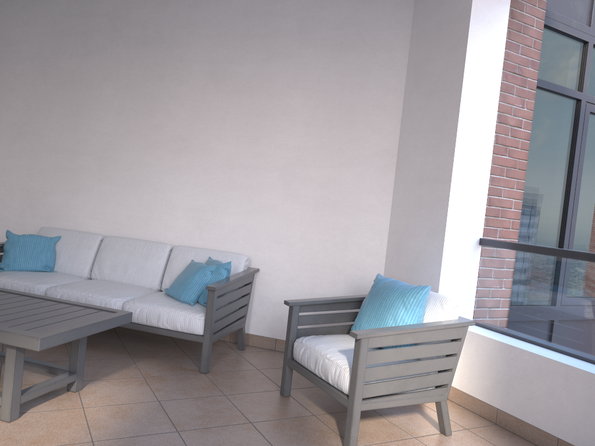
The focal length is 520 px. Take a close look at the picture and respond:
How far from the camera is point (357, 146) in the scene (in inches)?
157

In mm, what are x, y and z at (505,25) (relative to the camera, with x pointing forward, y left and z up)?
(3515, -1421, 1346)

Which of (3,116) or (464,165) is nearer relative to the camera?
(464,165)

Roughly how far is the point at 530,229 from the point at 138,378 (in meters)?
3.24

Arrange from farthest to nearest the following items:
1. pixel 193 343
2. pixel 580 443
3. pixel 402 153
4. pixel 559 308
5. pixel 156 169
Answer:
pixel 156 169 > pixel 193 343 > pixel 402 153 > pixel 559 308 > pixel 580 443

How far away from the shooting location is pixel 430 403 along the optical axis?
3355 mm

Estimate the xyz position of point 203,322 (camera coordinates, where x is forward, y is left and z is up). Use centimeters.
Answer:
(348, 63, -67)

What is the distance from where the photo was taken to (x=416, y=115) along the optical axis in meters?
3.75

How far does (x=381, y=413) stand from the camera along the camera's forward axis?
310 centimetres

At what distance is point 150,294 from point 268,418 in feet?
4.90

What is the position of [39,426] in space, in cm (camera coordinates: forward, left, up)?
(248, 125, -98)

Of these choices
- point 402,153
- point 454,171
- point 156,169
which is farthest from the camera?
point 156,169

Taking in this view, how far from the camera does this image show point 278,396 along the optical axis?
320 centimetres

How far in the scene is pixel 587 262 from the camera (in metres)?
2.91

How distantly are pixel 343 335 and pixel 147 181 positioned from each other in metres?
2.31

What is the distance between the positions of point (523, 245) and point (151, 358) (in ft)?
8.62

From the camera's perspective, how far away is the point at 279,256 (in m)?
4.17

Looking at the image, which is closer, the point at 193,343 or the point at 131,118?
the point at 193,343

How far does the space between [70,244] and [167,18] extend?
213cm

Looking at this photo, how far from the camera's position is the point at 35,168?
485cm

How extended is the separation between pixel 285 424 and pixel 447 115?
2.22 m

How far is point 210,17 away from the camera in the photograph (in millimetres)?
4338

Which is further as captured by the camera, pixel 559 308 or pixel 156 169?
pixel 156 169
